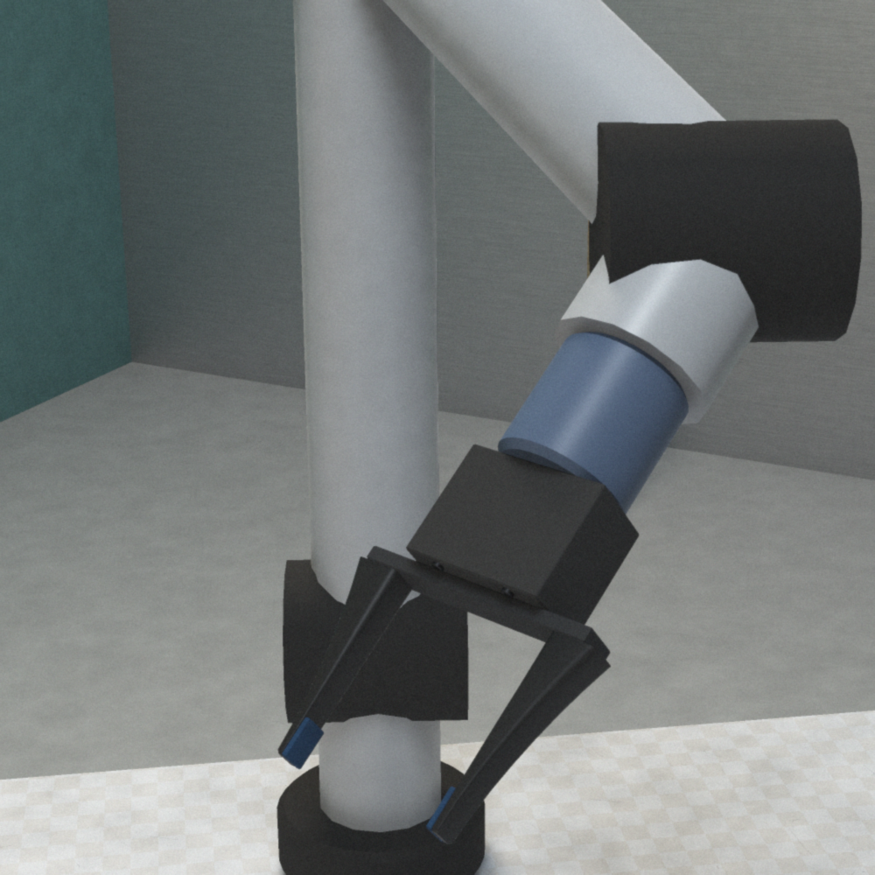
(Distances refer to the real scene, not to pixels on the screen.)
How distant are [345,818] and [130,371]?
305.4cm

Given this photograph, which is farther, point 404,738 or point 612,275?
point 404,738

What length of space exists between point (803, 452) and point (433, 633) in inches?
99.37

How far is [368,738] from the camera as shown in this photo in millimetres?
983

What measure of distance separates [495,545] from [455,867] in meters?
0.371

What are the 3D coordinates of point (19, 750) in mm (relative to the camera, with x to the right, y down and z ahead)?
(-543, 407, 2467)

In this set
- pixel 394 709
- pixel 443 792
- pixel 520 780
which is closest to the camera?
pixel 394 709

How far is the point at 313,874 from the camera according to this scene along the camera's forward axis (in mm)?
996

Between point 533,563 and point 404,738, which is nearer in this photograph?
point 533,563

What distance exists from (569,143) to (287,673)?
336mm

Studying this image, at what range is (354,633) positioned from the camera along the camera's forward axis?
70.1cm

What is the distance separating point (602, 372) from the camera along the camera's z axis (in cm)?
69.5

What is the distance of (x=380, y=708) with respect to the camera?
971 millimetres

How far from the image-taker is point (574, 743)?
1.160 meters

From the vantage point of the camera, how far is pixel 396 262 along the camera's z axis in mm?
910

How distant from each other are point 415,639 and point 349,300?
0.577 feet

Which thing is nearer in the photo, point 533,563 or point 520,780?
point 533,563

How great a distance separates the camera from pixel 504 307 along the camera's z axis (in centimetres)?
358.4

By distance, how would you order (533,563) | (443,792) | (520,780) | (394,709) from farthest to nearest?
(520,780), (443,792), (394,709), (533,563)

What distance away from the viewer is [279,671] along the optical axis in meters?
2.671

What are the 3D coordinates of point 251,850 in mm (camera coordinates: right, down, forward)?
(-103, 228, 1050)

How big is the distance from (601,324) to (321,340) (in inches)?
10.02

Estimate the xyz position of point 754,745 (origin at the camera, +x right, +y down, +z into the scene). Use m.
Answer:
(0.193, 0.187, 1.155)
